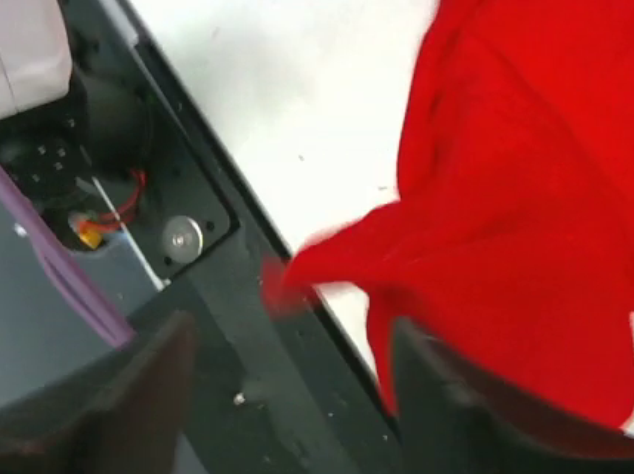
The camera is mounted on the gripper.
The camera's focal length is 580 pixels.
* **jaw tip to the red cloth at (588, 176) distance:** 194 mm
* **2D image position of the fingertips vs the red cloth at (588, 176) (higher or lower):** lower
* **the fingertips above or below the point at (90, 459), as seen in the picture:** above
